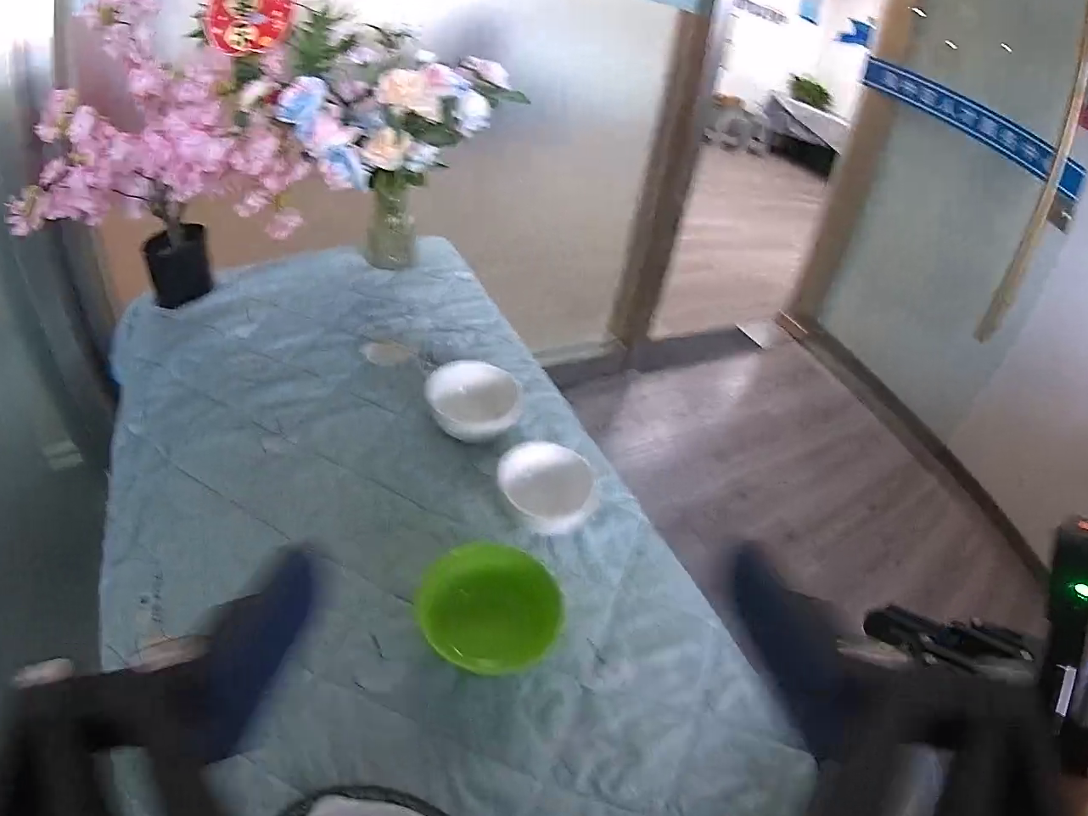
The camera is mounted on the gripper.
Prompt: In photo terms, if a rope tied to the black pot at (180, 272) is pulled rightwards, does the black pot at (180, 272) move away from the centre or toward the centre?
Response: Toward the centre

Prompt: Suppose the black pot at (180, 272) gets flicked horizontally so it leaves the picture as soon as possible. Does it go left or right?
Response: Left

